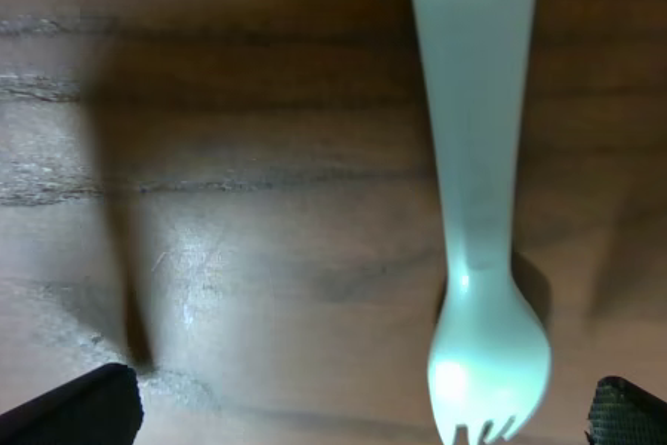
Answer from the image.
[request] What lateral and vertical jog brings the TCP onto the line toward the slim white plastic spoon at (488, 365), in inches? A rough figure will do. Return JSON. Count right and down as positive.
[reply] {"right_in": 1, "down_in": 0}
[request] How should the TCP move, along its own three axes, to reach the white spoon handle at (475, 2), in inches? A rough figure will do. Return JSON. Use signs: + is right and down and forward.
[reply] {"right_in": 1, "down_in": -3, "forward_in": 0}
[request] What depth does the camera see the slim white plastic spoon at (488, 365) at, in inches? A rough figure will do. Return JSON.
[reply] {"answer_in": 4}
